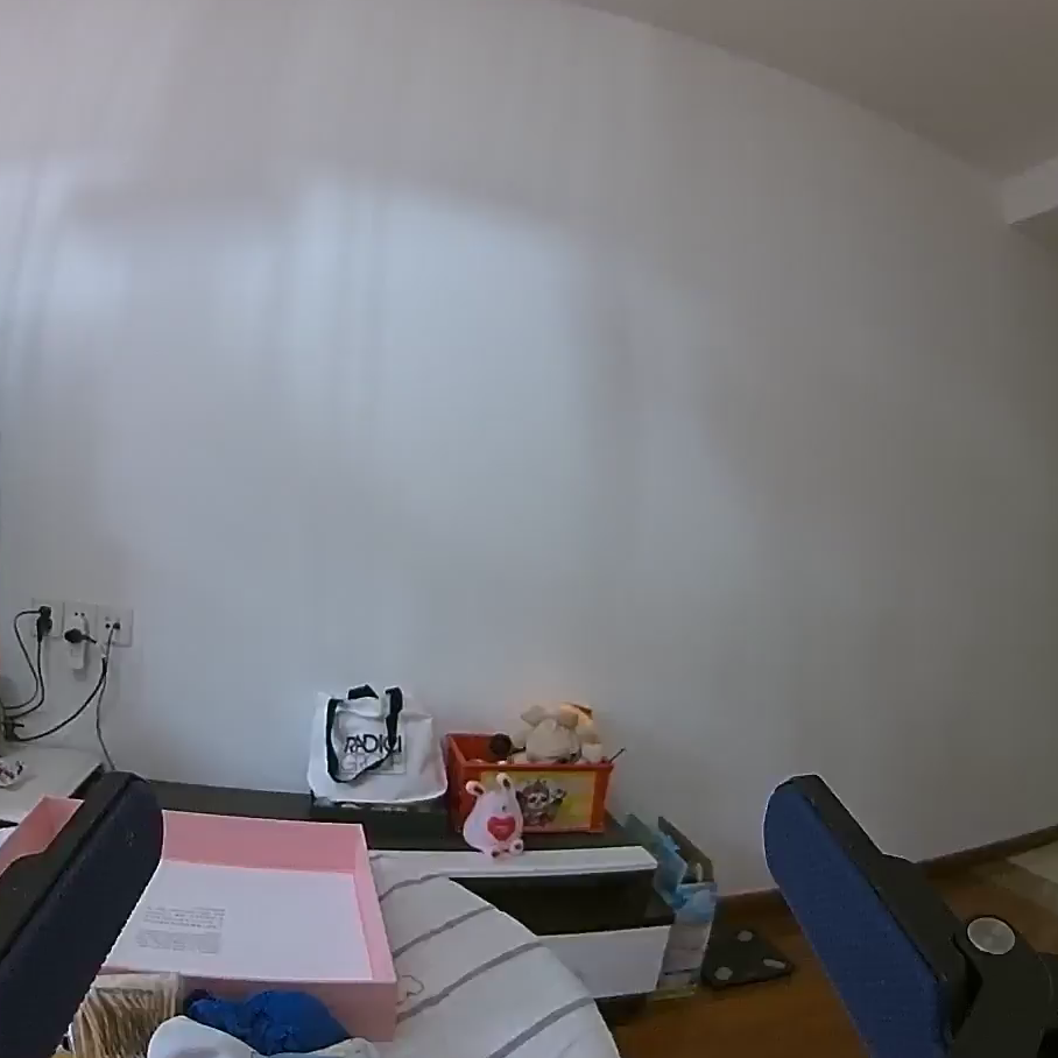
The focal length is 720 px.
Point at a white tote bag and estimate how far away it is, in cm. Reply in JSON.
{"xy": [373, 741], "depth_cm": 156.7}
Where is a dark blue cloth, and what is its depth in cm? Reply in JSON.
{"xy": [276, 1020], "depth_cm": 33.8}
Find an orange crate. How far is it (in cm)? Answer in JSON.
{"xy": [561, 799], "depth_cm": 157.9}
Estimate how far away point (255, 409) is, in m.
1.62
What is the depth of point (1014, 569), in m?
2.06
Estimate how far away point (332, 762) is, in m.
1.56
